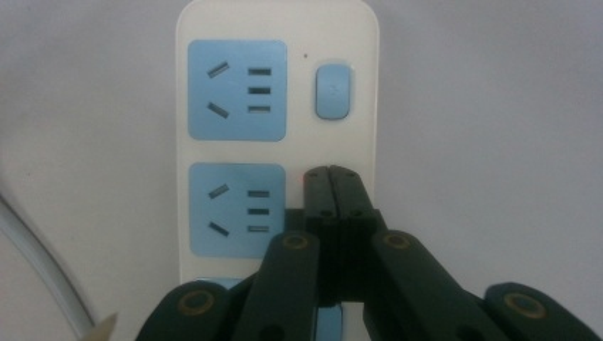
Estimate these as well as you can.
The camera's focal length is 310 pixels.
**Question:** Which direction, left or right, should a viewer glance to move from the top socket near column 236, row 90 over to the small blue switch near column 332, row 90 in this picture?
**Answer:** Right

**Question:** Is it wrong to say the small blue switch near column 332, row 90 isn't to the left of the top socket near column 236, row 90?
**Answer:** No

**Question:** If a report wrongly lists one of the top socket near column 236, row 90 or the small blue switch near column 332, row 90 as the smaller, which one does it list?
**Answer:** The top socket

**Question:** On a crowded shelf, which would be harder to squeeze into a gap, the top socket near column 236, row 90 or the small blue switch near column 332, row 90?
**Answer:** The top socket

